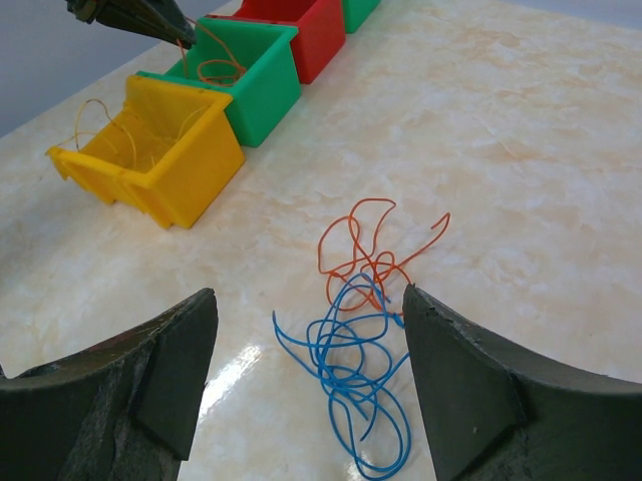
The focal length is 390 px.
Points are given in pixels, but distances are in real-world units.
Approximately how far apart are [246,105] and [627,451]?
15.53 inches

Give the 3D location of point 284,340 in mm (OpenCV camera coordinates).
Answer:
(-28, 74, 302)

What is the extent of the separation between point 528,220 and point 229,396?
0.28 metres

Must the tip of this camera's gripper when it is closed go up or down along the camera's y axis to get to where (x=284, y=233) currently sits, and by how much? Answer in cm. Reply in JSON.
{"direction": "up", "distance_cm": 2.9}

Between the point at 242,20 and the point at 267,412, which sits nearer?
the point at 267,412

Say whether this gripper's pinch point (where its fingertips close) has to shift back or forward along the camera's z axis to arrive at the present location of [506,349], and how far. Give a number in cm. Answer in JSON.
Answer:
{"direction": "back", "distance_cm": 5.9}

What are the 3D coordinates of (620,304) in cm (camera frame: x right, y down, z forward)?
(21.1, 4.2, 27.3)

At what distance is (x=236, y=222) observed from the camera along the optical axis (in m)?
0.38

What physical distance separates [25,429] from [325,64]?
0.52 meters

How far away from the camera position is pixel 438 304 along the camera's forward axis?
125mm

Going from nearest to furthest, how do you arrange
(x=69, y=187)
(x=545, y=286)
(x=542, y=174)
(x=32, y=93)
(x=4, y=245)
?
(x=545, y=286)
(x=542, y=174)
(x=4, y=245)
(x=69, y=187)
(x=32, y=93)

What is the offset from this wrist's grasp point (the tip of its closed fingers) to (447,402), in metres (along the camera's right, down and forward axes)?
(0.037, 0.021, -0.047)

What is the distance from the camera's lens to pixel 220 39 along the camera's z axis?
46.9 centimetres

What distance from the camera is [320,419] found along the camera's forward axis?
0.868ft

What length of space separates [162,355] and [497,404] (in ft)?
0.24

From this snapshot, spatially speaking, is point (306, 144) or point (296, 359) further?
point (306, 144)

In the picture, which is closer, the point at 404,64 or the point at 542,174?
the point at 542,174

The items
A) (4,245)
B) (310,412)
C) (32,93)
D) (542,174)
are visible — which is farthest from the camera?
(32,93)

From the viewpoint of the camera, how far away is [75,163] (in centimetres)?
35.7

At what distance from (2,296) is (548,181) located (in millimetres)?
522

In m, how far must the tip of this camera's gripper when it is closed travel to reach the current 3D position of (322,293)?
0.17

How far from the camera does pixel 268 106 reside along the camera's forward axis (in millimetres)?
425

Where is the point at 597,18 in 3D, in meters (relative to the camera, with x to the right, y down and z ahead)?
(0.331, -0.270, 0.466)

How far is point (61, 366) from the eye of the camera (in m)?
0.08

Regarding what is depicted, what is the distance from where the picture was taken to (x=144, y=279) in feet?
1.18

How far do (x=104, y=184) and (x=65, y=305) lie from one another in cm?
12.0

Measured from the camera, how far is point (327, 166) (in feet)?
1.32
